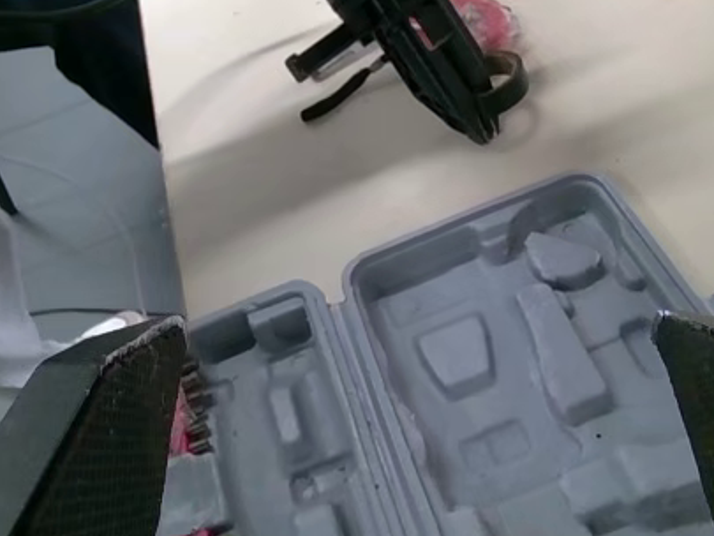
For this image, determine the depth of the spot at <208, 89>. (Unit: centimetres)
approx. 43.8 centimetres

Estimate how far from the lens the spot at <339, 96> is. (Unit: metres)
approx. 0.391 metres

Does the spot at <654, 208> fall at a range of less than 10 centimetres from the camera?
no

